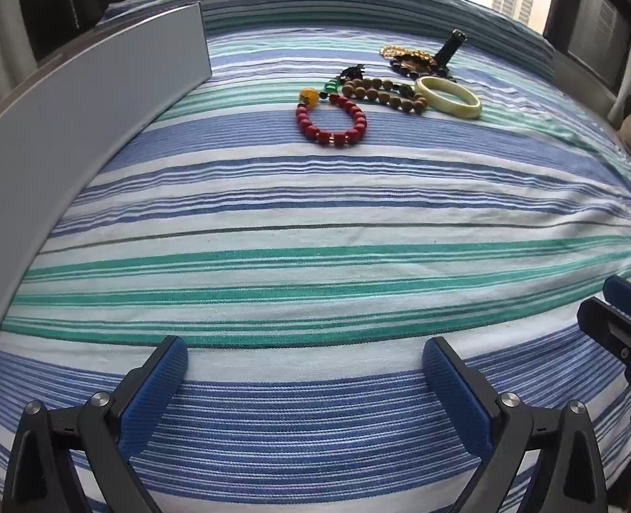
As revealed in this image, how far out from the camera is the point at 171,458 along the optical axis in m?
0.079

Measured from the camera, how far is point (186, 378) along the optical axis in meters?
0.099

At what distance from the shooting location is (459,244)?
0.459ft

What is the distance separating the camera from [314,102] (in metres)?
0.208

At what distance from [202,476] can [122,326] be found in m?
0.078

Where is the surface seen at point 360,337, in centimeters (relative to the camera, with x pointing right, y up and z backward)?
(1.9, -3.4, -11.2)

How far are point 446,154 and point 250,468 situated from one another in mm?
223

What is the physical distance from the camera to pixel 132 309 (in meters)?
0.113

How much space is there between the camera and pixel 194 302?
11.8 centimetres

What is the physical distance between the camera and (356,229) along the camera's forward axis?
0.469 feet

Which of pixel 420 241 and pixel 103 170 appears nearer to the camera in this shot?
pixel 420 241

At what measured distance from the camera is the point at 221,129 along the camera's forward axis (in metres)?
0.192

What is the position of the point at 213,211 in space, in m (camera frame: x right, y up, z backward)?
(-0.056, 0.025, -0.147)

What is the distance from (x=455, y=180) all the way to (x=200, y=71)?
27.3 centimetres

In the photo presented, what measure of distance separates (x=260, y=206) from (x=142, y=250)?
0.070 meters

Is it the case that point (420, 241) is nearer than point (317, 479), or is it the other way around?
point (317, 479)

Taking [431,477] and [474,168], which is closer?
[431,477]

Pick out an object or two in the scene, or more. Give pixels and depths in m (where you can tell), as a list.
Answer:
- small black upright stand [450,50]: 0.262 m
- brown wooden bead bracelet [385,91]
- long grey flat panel [56,150]
- pale green jade bangle [449,98]
